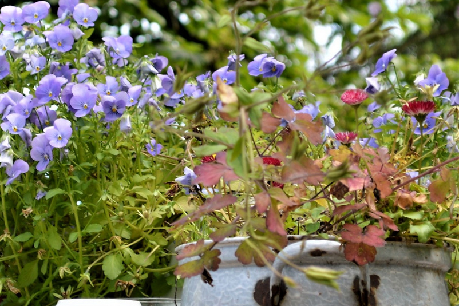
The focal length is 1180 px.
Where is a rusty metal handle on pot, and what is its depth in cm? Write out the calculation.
Pixel: (294, 252)
Opposite edges: (257, 282), (369, 274)
Apparent span = sqrt((369 - 257)**2 + (282 - 274)**2) = 112 px
Real span ~ 9.8 cm
Depth = focal length * real span / apparent span = 1180 * 9.8 / 112 = 103.2 cm
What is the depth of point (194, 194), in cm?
117.5
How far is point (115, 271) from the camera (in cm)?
118.4
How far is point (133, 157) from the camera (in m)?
1.331
